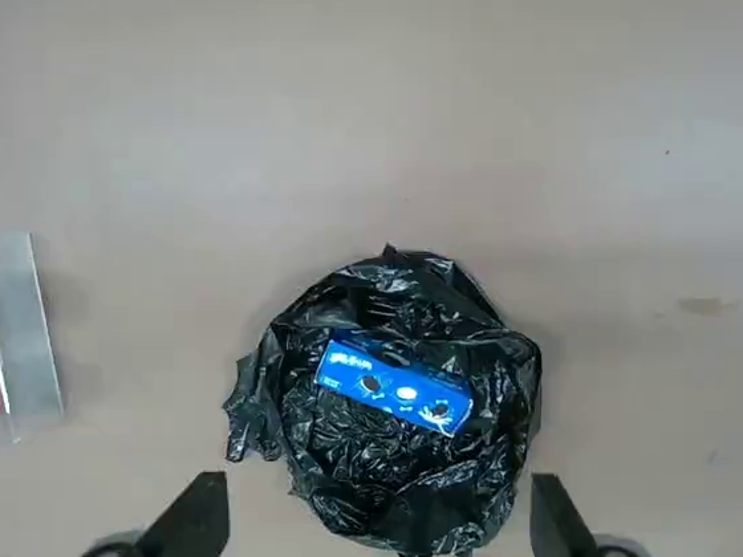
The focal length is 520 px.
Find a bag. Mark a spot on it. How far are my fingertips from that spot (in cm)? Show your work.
Where the fingertips would meet: at (382, 482), depth ≈ 15.6 cm
Bag: at (409, 490), depth ≈ 64.6 cm
Forward = object depth − fingertip depth = 64.6 − 15.6 = 49.0 cm
Right of the fingertips ≈ 0.8 cm
Down from the fingertips ≈ 16.9 cm
Straight-line distance = √(forward² + right² + down²) = √(49.0² + 0.8² + 16.9²) = 51.8 cm
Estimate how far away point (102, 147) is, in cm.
58.1
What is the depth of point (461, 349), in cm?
62.4
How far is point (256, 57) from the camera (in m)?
0.56
